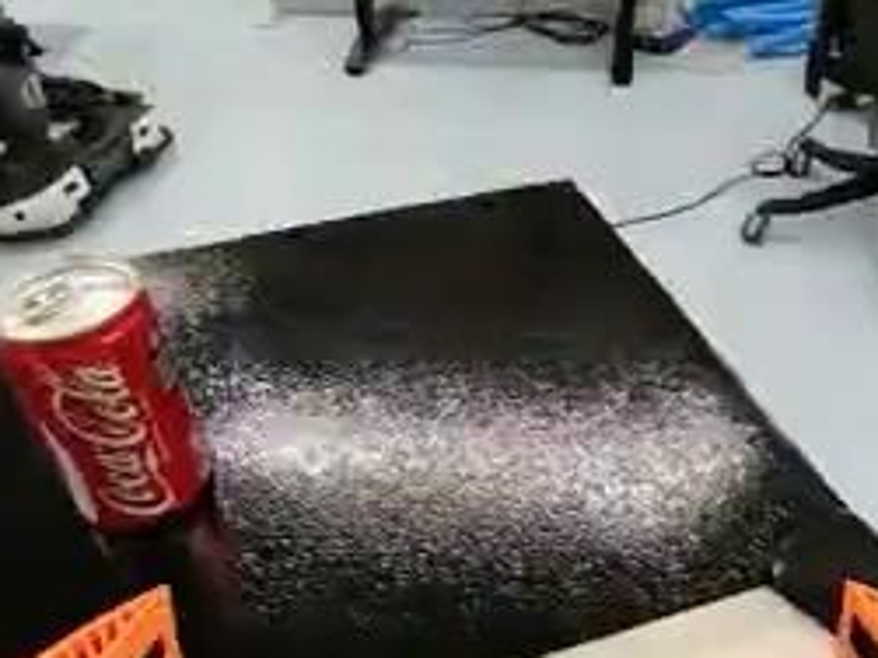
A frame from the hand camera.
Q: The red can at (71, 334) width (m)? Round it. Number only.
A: 0.05
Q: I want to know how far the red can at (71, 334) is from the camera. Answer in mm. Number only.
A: 291
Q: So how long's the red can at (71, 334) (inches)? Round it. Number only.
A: 4
